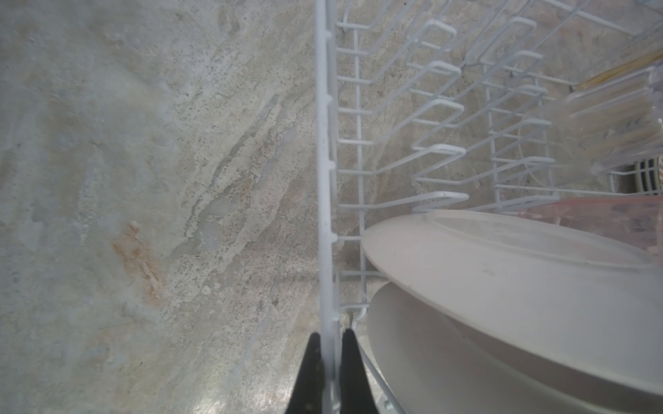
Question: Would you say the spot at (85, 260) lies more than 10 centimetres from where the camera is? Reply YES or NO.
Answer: YES.

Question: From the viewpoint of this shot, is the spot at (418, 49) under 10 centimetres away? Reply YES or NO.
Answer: NO.

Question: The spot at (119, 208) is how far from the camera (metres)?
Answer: 0.16 metres.

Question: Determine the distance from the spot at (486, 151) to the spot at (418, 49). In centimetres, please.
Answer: 13 centimetres.

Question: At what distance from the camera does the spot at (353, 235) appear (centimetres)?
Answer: 21 centimetres.

